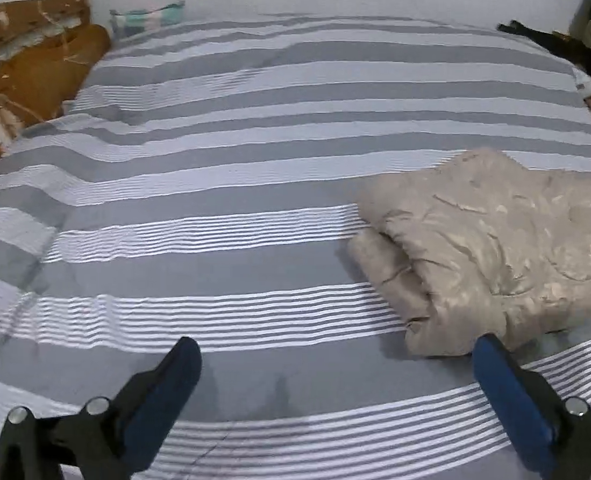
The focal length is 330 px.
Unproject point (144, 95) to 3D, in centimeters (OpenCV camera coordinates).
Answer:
(-52.8, -48.3, 97.0)

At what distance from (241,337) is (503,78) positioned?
3.852 feet

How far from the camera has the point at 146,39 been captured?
1.124m

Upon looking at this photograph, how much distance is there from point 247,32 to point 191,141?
1.974 ft

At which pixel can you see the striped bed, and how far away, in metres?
(227, 188), 0.591 metres

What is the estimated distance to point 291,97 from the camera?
92.0 centimetres

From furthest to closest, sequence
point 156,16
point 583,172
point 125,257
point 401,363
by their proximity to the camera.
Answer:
point 156,16 → point 583,172 → point 125,257 → point 401,363

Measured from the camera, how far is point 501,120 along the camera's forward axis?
0.780 metres

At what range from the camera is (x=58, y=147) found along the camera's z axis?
682 mm

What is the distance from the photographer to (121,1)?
1217 mm

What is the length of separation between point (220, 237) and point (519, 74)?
118.1cm

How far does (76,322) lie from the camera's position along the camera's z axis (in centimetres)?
37.7

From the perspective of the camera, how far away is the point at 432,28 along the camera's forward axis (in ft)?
3.331

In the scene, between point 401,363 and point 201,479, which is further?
point 401,363

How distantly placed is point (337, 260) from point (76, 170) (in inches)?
26.94

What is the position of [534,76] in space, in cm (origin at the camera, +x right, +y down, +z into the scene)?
(89.0, -63.7, 90.0)

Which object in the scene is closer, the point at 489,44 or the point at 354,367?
the point at 354,367

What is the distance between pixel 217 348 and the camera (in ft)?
1.145
